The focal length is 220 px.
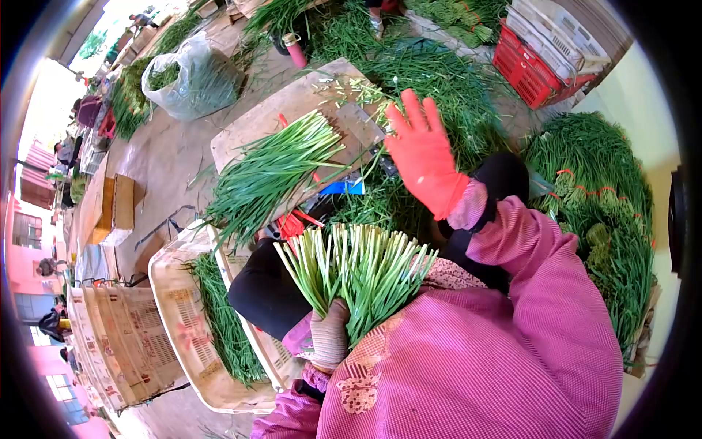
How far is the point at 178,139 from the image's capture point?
1.206 m

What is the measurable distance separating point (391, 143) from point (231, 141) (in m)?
0.642

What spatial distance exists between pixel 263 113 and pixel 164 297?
32.90 inches

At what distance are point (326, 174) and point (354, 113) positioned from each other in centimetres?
21.3

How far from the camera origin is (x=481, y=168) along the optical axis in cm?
41.3

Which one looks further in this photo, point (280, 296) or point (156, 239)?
point (156, 239)

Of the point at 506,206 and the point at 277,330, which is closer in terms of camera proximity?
the point at 506,206

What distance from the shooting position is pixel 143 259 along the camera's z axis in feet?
3.552

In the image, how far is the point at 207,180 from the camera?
110.7cm

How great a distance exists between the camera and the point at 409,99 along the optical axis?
11.89 inches

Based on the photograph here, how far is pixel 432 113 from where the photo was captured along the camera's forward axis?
29.4 cm

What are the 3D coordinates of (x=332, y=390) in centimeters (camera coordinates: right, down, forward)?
(-1.5, 21.6, 22.8)

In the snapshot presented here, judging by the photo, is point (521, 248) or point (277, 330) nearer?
point (521, 248)

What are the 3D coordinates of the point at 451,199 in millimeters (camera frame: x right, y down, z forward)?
(139, -30, 269)

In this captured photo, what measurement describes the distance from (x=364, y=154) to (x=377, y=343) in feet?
1.588

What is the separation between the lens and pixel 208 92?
3.145ft

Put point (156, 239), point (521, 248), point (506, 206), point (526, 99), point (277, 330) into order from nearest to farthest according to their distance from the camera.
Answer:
point (521, 248)
point (506, 206)
point (277, 330)
point (526, 99)
point (156, 239)

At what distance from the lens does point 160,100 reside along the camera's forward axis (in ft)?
2.758

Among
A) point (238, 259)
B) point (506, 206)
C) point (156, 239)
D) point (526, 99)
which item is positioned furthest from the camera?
point (156, 239)

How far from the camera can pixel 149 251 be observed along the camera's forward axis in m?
1.126

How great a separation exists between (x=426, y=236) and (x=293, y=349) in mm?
522

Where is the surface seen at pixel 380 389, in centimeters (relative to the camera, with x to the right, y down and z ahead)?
(4.3, 19.8, 20.8)

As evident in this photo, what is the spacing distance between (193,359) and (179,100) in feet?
4.274
